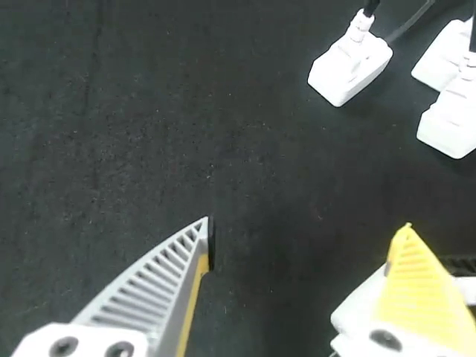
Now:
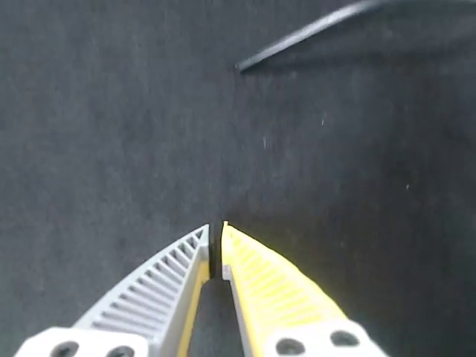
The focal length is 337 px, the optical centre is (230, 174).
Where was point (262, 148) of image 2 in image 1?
[222, 319]
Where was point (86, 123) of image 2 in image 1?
[78, 300]
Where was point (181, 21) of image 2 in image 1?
[161, 214]
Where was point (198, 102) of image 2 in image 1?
hidden
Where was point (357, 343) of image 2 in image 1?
out of view
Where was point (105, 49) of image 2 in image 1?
[100, 236]
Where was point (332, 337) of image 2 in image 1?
out of view
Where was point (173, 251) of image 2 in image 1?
on the gripper
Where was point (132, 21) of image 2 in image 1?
[122, 213]
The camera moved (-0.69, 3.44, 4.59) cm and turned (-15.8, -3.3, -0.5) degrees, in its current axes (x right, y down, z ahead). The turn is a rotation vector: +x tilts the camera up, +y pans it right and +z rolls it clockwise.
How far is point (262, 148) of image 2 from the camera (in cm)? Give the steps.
Match in image 1: (222, 319)
Lens distortion: small
Corrected for the turn = (222, 319) rotated by (15.8, 3.3, 0.5) degrees = (241, 218)
Disparity in y = 218 - 148 = 70 px
Pixels from centre = 218 - 174 = 44 px
Depth = (focal length · move down - pixels from centre · move ahead) / disparity = (337 · 3.44 - 44 · 4.59) / 70 = (1159.28 - 201.96) / 70 = 957.32 / 70 = 13.7 cm
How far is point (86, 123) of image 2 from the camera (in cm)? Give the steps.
Match in image 1: (78, 300)
Lens distortion: small
Corrected for the turn = (78, 300) rotated by (15.8, 3.3, 0.5) degrees = (108, 199)
Disparity in y = 199 - 123 = 76 px
Pixels from centre = 199 - 174 = 25 px
Depth = (focal length · move down - pixels from centre · move ahead) / disparity = (337 · 3.44 - 25 · 4.59) / 76 = (1159.28 - 114.75) / 76 = 1044.53 / 76 = 13.7 cm
